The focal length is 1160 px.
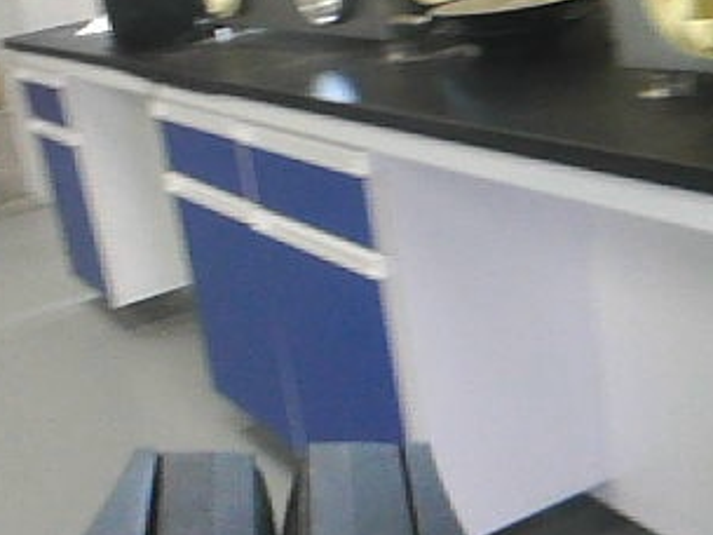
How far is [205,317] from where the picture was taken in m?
2.251

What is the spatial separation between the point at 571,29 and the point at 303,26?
0.511 metres

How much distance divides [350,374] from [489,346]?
229 mm

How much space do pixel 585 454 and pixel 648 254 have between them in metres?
0.366

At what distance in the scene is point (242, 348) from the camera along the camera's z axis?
2116 mm

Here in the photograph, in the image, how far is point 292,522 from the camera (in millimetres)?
109

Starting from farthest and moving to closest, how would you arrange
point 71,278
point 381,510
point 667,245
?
1. point 71,278
2. point 667,245
3. point 381,510

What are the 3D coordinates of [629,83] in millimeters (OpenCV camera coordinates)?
(287, -195, 1238)

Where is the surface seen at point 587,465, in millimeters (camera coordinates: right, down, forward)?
(341, 293, 1758)

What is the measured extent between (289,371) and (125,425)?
58.7 cm

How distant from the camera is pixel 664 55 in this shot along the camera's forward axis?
1.172 meters

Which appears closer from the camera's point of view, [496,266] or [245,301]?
[496,266]

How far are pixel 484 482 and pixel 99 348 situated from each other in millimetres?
1418

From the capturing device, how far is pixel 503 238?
1.576 meters

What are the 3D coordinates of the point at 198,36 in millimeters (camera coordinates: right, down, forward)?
(-308, -451, 2228)

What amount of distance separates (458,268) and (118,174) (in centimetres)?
140.0

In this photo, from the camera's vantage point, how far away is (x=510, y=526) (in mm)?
1845

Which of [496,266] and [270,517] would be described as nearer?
[270,517]

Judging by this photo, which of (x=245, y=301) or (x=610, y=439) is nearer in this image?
(x=610, y=439)

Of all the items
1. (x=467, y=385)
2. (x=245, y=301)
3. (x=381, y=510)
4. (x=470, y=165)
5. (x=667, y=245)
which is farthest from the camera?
(x=245, y=301)

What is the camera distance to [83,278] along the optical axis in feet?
10.064

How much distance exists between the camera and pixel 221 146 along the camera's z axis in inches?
74.74

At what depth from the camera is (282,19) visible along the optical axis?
6.395 feet
